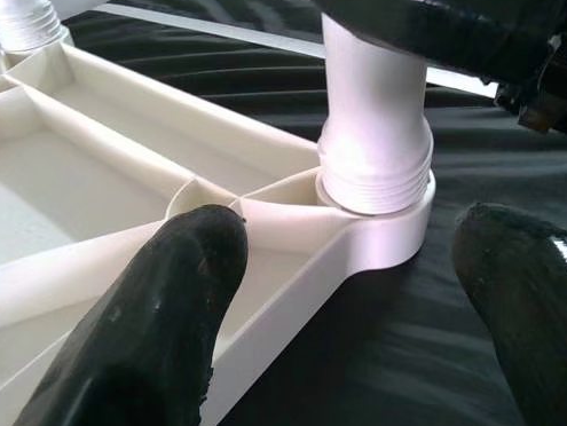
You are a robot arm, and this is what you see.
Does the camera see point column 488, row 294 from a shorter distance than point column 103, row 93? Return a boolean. true
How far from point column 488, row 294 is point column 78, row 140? It's about 28.0 cm.
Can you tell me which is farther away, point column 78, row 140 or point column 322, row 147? That would be point column 78, row 140.
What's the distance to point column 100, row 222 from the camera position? 25.1 cm from the camera.
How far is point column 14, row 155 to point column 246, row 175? Just about 16.2 cm.
